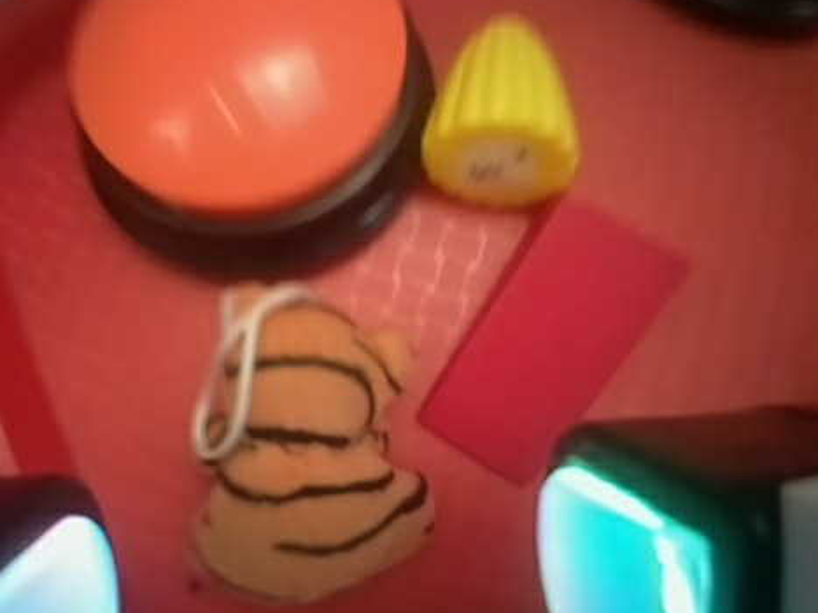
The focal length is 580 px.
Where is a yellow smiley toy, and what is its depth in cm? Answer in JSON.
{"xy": [501, 112], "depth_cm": 11.4}
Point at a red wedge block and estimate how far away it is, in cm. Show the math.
Position in the image: (559, 337)
Opposite edges: (473, 457), (625, 226)
Apparent size = sqrt((625 - 473)**2 + (457 - 226)**2) = 277 px
Physical size ~ 5.9 cm
Depth = focal length * physical size / apparent size = 580 * 5.9 / 277 = 12.4 cm
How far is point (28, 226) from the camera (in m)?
0.14
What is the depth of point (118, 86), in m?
0.11
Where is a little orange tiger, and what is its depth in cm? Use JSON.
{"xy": [314, 463], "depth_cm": 10.6}
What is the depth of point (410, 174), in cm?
13.0
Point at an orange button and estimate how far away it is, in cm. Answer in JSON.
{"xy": [242, 63], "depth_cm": 11.1}
